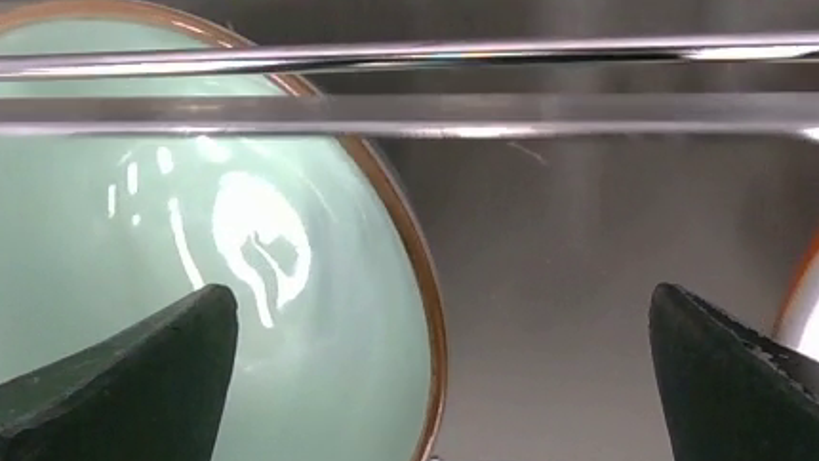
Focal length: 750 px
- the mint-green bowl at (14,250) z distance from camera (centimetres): 16.3
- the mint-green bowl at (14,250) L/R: left
